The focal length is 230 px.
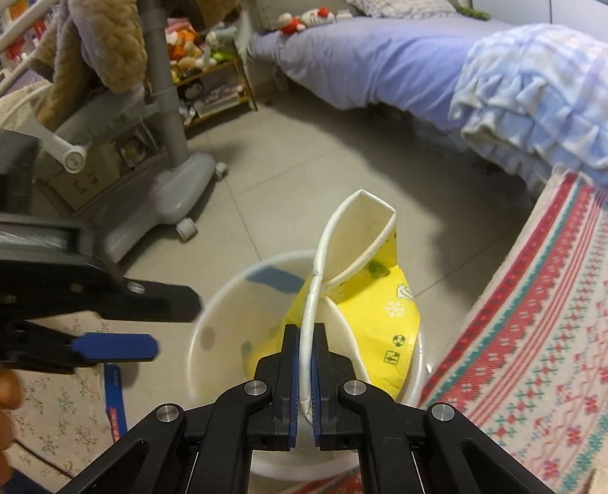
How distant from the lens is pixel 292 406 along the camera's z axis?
0.217ft

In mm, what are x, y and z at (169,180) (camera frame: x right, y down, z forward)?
(-427, -229, 723)

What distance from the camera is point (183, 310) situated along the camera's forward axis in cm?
10.4

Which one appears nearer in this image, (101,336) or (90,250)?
(90,250)

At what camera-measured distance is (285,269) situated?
23.5cm

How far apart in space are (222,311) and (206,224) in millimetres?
633

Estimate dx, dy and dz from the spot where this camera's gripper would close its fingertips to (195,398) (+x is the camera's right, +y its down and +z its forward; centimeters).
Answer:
(-8.1, 7.2, 2.8)

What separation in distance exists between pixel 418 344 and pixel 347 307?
6.1 centimetres

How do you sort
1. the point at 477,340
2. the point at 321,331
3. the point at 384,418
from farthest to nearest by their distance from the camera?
the point at 477,340
the point at 321,331
the point at 384,418

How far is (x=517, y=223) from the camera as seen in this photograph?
0.587m

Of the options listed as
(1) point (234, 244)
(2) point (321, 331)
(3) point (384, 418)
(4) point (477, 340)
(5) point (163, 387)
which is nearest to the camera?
(3) point (384, 418)

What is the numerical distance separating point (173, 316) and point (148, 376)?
554 mm

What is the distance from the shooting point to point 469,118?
1.013 ft

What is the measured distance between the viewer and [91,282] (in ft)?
0.231

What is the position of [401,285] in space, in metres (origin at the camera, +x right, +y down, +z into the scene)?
(0.067, 0.023, 0.166)

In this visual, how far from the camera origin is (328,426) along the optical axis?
0.194 feet

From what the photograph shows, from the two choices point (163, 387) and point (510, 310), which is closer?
point (510, 310)

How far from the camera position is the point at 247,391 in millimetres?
68

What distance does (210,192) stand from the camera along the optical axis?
0.908 metres

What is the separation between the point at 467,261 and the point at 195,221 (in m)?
0.820

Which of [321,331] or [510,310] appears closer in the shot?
[321,331]

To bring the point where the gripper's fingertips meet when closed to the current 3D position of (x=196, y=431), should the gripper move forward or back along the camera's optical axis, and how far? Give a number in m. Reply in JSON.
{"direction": "back", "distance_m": 0.074}

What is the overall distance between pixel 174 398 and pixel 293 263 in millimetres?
454

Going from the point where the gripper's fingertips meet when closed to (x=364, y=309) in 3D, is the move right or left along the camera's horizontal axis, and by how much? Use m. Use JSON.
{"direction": "right", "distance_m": 0.036}

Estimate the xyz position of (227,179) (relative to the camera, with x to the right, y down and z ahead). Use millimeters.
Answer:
(-296, -282, 948)

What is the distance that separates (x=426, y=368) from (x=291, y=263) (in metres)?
0.143

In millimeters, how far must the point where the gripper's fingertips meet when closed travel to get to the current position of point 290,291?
128
